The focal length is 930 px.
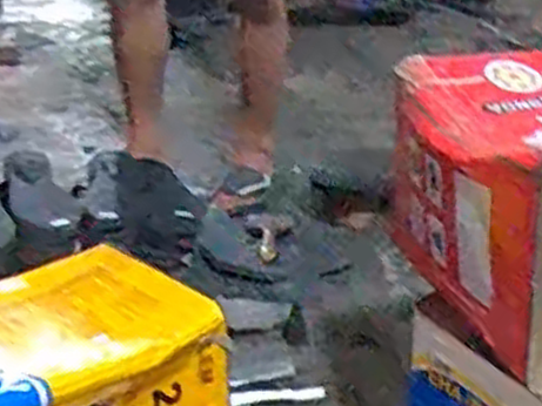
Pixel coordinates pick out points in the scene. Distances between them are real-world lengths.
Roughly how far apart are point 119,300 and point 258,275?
39.2 centimetres

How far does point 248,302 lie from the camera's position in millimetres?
1358

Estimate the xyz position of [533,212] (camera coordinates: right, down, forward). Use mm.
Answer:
(220, 8, 761)

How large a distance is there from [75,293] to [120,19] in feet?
2.474

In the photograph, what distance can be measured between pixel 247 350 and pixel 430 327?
0.438m

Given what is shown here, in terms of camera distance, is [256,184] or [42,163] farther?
[256,184]

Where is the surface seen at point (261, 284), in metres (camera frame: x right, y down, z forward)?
(-0.013, 0.121, 1.380)

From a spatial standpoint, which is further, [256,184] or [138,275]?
[256,184]

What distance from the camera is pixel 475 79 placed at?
98.4cm

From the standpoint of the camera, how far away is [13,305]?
97.4cm

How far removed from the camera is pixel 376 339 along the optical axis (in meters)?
1.349

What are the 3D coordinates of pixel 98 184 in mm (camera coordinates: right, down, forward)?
(-280, -29, 1594)

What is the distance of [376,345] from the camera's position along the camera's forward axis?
134.4 centimetres

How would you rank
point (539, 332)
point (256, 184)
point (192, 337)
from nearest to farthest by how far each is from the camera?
point (539, 332) → point (192, 337) → point (256, 184)

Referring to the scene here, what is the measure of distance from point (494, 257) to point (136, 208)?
88.8cm

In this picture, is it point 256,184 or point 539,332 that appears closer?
point 539,332

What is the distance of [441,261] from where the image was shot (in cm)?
89.2

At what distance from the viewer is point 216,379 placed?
100.1cm

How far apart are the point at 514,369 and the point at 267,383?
514mm

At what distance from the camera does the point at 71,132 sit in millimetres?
2223

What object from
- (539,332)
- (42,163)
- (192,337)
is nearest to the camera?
(539,332)

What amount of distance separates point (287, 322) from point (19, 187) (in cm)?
47.8

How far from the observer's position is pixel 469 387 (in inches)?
36.90
